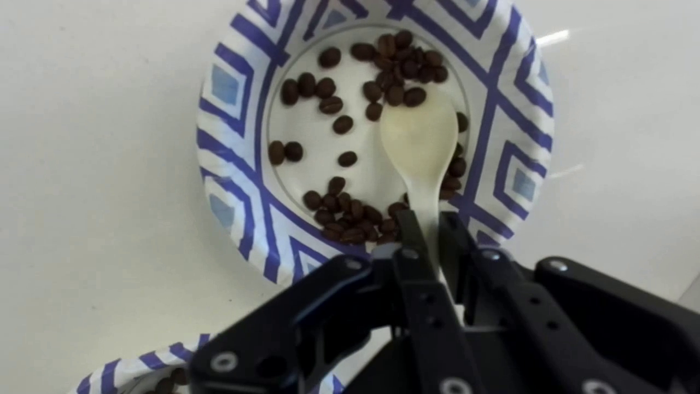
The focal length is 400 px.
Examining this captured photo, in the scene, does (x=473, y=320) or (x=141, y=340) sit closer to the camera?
(x=473, y=320)

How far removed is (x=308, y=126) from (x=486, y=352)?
13.2cm

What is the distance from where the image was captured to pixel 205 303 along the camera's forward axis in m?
0.20

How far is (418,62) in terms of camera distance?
7.29 inches

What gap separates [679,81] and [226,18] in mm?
246

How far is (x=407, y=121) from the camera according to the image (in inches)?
7.52

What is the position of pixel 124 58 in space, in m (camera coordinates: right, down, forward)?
(-0.096, -0.059, 0.169)

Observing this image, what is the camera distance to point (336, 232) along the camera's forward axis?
201 millimetres

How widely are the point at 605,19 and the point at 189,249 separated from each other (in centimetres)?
24.2

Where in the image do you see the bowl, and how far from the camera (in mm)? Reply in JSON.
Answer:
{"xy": [509, 132], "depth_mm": 188}

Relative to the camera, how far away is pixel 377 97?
0.19 m

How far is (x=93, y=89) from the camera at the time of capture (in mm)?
170

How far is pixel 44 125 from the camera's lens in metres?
0.17

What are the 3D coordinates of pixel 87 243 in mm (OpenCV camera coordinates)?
(-122, 21, 185)

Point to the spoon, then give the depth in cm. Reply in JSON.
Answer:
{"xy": [421, 140], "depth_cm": 18.8}

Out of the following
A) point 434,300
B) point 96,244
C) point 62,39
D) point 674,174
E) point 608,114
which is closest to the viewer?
point 434,300

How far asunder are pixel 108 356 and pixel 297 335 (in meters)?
0.16

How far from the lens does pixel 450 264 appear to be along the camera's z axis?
14.7cm

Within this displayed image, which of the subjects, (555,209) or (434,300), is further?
(555,209)
